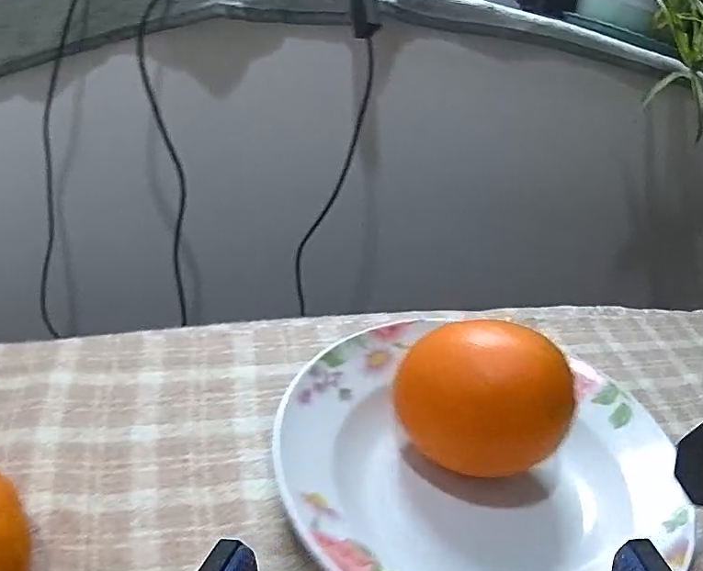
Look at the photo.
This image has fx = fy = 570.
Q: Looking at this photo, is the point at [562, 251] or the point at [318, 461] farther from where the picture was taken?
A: The point at [562, 251]
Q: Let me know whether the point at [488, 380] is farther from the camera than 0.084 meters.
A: Yes
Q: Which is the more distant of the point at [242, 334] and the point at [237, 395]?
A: The point at [242, 334]
